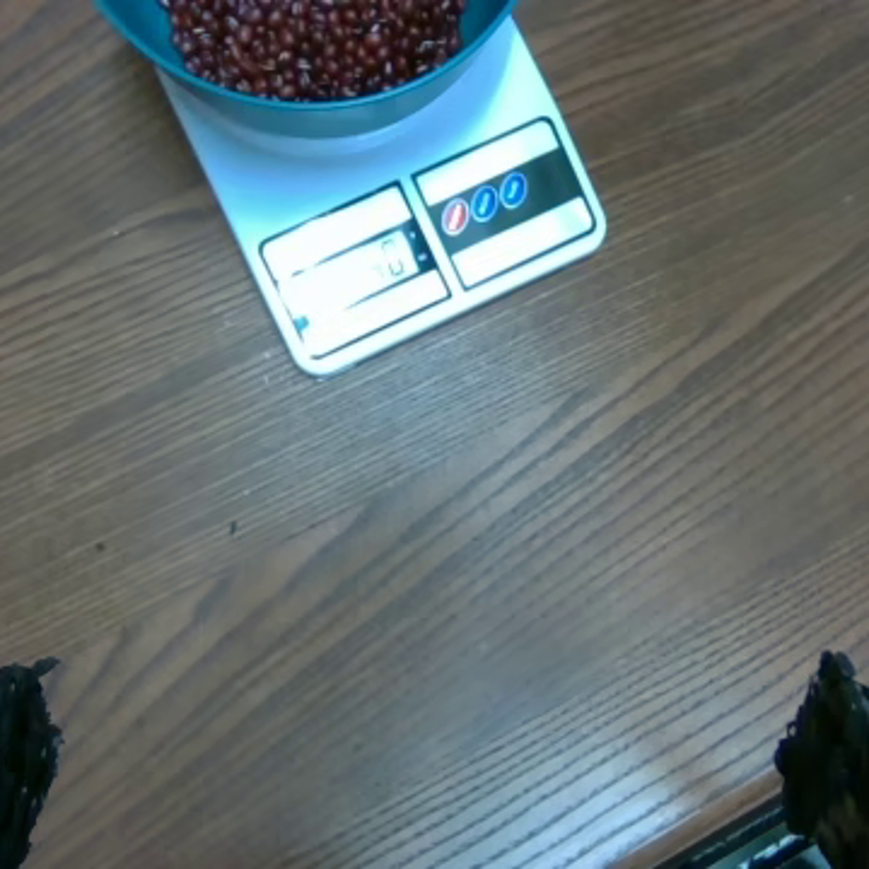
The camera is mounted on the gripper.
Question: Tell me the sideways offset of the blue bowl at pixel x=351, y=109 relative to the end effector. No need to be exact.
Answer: 3 cm to the left.

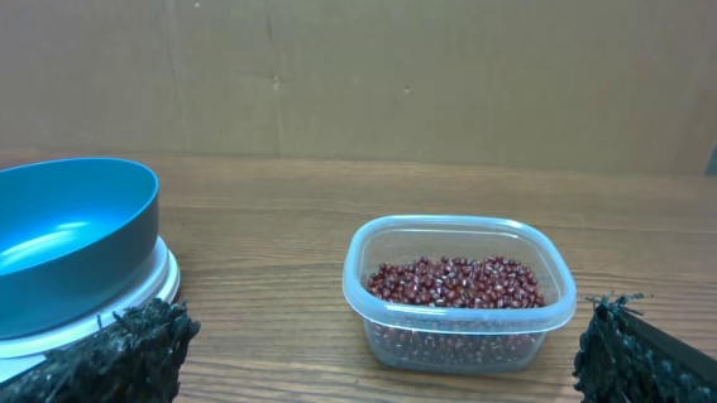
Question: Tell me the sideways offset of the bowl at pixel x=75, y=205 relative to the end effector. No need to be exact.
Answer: 29 cm to the left.

